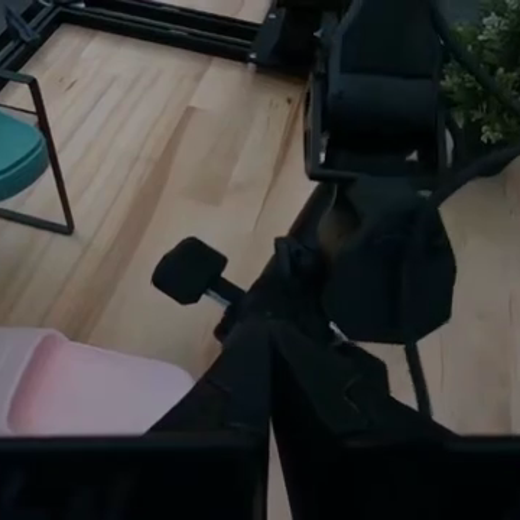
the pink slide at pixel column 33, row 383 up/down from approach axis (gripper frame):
down: 7.4 inches
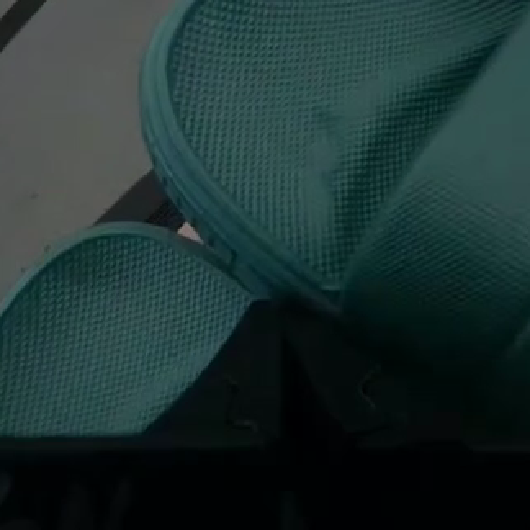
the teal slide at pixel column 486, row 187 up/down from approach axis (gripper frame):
up: 1.2 inches
